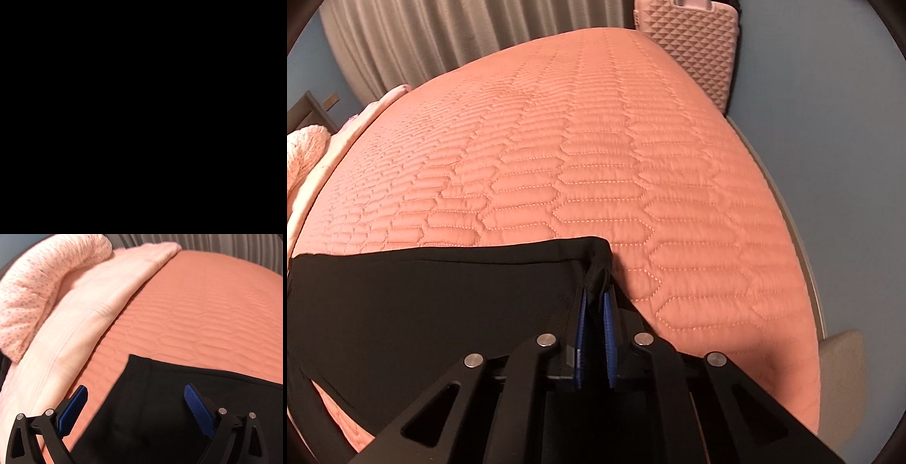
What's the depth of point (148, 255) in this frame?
Approximately 0.428 m
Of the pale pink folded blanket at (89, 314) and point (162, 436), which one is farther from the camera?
The pale pink folded blanket at (89, 314)
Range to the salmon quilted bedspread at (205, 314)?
Approximately 0.211 m
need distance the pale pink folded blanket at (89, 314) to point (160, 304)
Approximately 0.159 m
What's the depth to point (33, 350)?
Approximately 0.239 m
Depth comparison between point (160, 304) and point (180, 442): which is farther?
Point (160, 304)
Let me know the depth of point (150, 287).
Approximately 0.322 m
